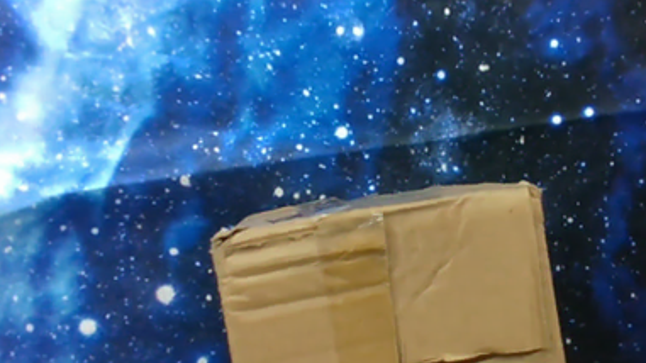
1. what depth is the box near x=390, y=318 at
9.6 in or so.
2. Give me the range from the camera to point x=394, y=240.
I'd say 9.8 in.
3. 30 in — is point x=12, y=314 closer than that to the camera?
Yes.
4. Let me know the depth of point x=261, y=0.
15.1 in or so.
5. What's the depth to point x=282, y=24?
15.1 in or so.
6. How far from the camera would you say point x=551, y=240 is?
Close to 15.6 in.
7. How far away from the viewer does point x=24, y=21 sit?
Its depth is about 14.8 in.
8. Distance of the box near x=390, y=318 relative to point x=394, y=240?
They're about 1.0 in apart.
